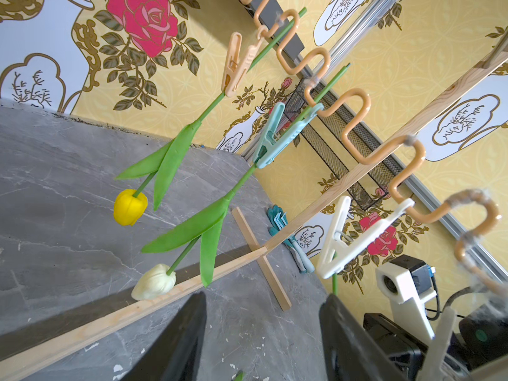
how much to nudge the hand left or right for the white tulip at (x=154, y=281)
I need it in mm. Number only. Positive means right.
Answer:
-121
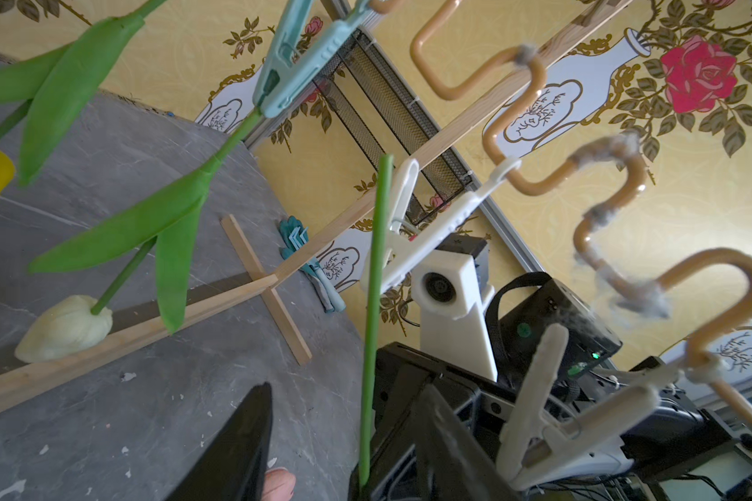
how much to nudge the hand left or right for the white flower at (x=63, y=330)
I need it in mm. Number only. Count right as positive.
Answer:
-164
